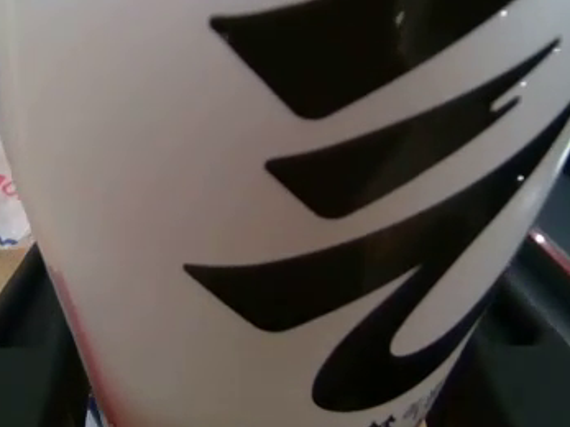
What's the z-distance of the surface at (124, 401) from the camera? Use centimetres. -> 7 centimetres
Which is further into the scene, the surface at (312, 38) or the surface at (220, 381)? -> The surface at (220, 381)
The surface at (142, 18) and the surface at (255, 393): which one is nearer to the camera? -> The surface at (142, 18)
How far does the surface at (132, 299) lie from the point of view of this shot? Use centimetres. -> 6 centimetres
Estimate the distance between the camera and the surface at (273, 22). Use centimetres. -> 4 centimetres
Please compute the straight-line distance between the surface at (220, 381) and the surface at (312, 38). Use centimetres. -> 4 centimetres
